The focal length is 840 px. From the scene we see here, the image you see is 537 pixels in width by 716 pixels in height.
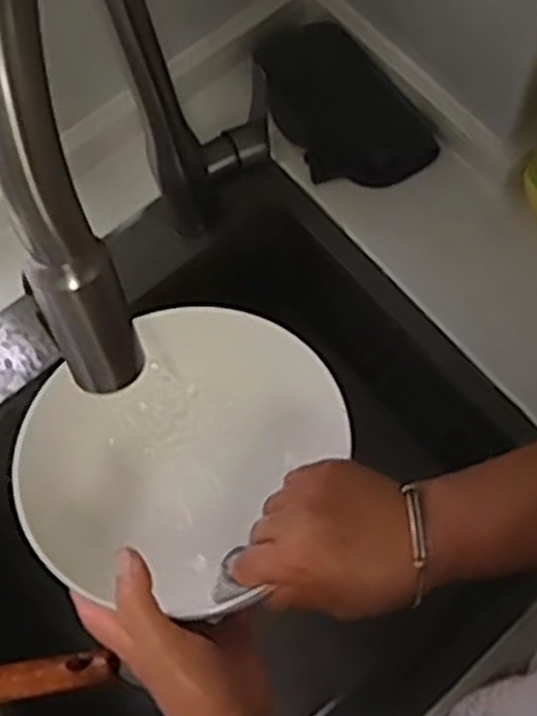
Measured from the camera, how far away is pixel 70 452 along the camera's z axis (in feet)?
1.95

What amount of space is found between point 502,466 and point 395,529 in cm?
6.8

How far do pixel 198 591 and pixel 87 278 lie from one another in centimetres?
28.7

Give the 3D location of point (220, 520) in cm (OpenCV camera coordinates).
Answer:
(-3.2, 11.1, 59.4)

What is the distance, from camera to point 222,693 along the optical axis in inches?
18.03

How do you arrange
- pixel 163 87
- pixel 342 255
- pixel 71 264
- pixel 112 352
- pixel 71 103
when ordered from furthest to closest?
pixel 342 255
pixel 71 103
pixel 163 87
pixel 112 352
pixel 71 264

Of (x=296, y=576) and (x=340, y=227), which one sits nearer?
(x=296, y=576)

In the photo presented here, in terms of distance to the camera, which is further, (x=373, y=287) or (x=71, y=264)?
(x=373, y=287)

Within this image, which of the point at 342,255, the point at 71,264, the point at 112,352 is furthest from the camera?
the point at 342,255

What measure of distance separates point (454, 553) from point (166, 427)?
24.3 centimetres

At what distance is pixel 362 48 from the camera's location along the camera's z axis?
717 millimetres

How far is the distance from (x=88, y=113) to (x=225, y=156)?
0.11 meters

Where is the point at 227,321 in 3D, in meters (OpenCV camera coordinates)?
(-0.027, -0.026, 0.575)

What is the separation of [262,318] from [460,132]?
25.7 centimetres

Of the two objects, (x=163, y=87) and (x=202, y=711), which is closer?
(x=202, y=711)

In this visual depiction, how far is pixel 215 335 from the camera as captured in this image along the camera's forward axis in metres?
0.58

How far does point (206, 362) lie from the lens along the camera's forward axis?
597 millimetres

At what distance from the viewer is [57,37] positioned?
60.0 cm

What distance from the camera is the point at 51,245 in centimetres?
34.1

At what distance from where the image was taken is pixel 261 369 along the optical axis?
1.922ft

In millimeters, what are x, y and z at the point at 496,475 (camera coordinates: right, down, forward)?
(125, 64, 454)

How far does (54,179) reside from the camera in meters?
0.32

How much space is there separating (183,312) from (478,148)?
29.4 cm
